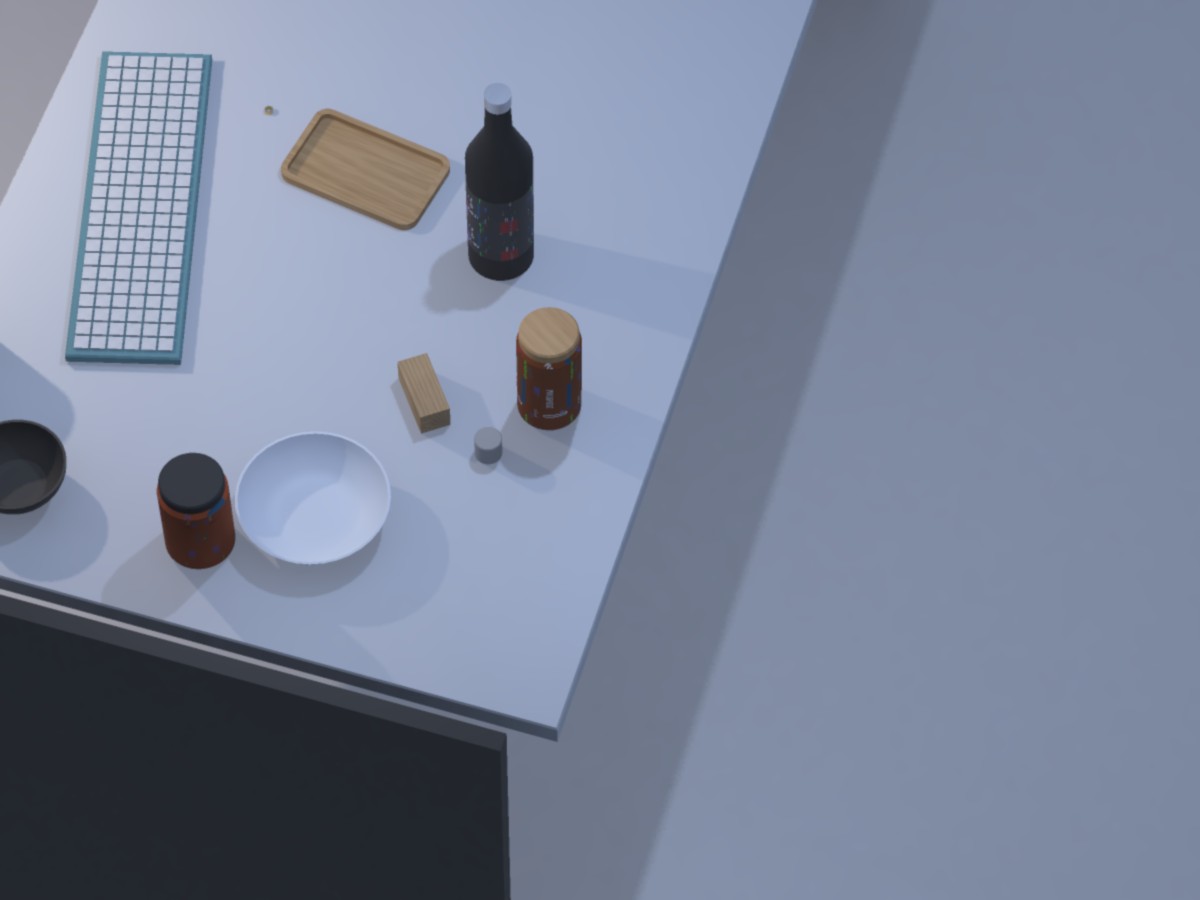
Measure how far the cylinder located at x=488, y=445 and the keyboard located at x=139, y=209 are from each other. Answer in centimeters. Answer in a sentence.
I get 52 centimetres.
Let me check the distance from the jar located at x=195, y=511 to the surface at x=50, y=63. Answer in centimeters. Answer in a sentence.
That's roughly 143 centimetres.
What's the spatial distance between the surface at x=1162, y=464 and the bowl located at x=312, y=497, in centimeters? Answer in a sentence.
My estimate is 130 centimetres.
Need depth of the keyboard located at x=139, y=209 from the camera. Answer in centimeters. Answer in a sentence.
The depth is 446 centimetres.
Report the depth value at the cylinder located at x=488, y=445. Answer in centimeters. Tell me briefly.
Estimated at 427 centimetres.
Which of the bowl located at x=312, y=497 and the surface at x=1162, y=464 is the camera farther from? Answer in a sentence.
The more distant is the surface at x=1162, y=464.
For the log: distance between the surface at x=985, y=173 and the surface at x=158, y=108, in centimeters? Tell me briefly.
Approximately 129 centimetres.
